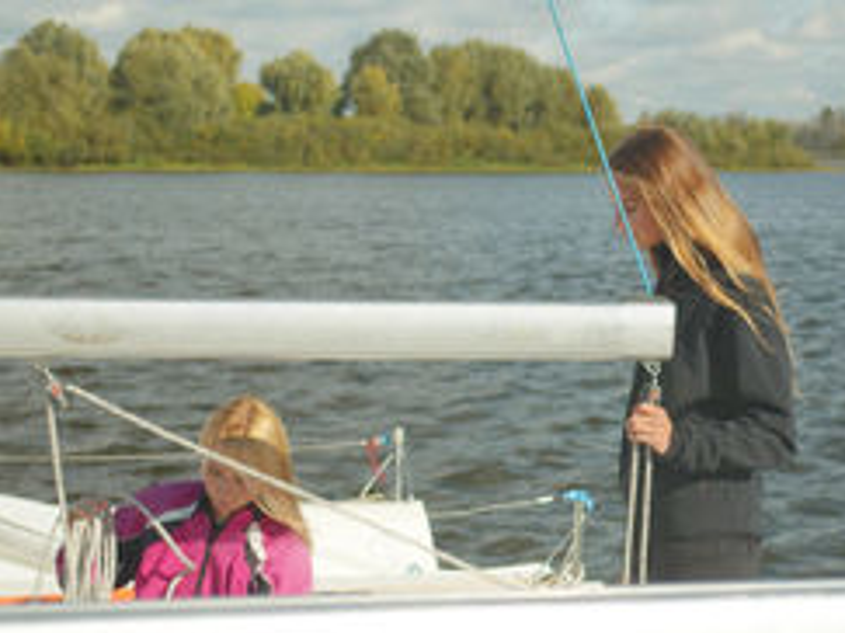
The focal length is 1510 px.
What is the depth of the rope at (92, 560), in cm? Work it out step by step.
Edges: (88, 509), (88, 603)
True size ≈ 17.4 cm
Size in pixels = 603 − 509 = 94 px
Depth = focal length × true size / size in pixels = 1510 × 17.4 / 94 = 279.5 cm
